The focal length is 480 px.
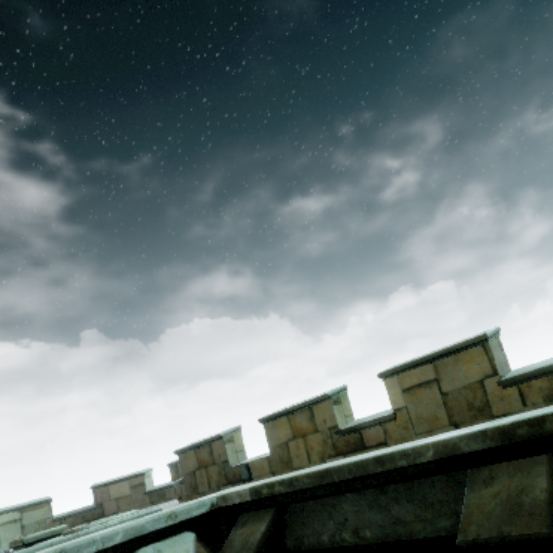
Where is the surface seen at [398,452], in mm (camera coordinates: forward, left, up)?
(4145, -1142, -1650)

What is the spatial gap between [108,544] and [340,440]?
5.38 meters

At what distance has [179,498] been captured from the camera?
13826 millimetres

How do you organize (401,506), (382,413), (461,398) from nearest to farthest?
(401,506), (461,398), (382,413)

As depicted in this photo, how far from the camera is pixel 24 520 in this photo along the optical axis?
61.8ft

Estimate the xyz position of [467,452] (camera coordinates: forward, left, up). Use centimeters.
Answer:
(365, -160, -148)

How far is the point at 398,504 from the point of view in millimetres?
4256

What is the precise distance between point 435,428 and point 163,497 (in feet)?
49.8

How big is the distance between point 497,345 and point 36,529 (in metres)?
19.2

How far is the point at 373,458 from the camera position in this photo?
435 centimetres

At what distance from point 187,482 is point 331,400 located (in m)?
6.12

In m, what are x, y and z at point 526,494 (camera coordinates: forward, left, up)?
(3.07, -1.82, -1.59)

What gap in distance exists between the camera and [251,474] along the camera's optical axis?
1145cm

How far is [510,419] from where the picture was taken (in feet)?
12.1

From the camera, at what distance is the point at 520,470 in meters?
3.28

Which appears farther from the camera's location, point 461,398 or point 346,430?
point 346,430

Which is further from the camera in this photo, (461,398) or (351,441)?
(351,441)

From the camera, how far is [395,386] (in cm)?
862

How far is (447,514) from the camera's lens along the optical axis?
3.87 meters

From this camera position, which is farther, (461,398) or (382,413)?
(382,413)

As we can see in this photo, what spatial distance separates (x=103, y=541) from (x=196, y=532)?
47.1 inches

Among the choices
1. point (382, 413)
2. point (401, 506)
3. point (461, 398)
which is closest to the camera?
point (401, 506)

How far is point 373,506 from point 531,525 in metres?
1.89
